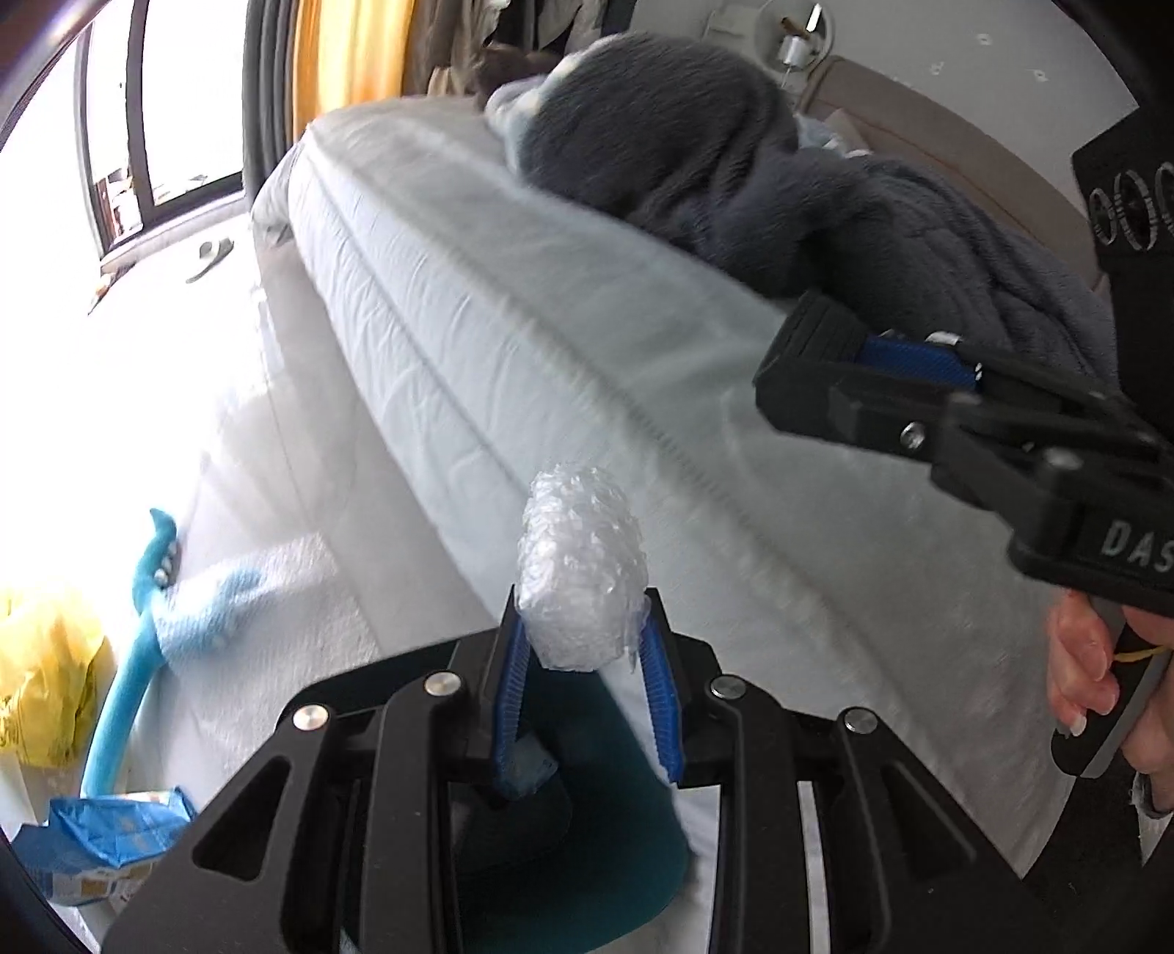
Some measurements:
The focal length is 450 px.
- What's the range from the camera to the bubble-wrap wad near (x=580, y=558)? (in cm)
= 11.0
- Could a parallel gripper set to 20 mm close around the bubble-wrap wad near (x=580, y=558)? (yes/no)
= no
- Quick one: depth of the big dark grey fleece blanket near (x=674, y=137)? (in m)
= 0.216
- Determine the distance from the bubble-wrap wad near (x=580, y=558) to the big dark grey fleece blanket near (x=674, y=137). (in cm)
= 26.5
